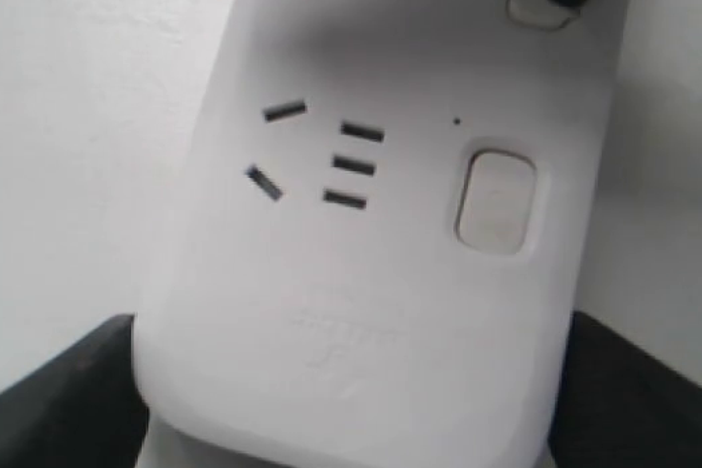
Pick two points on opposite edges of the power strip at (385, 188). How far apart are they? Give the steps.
Actual span ~ 7.0 cm
Edge pixels: (195, 135), (583, 244)
Span in the image = sqrt((583 - 195)**2 + (244 - 135)**2) = 403 px
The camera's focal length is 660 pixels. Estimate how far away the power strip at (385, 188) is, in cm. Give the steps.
Depth = focal length * actual span / span in the image = 660 * 7.0 / 403 = 11.5 cm
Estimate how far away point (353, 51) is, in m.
0.117
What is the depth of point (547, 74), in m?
0.118
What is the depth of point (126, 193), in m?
0.142
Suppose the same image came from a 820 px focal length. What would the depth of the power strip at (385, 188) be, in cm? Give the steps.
Depth = focal length * actual span / span in the image = 820 * 7.0 / 403 = 14.2 cm
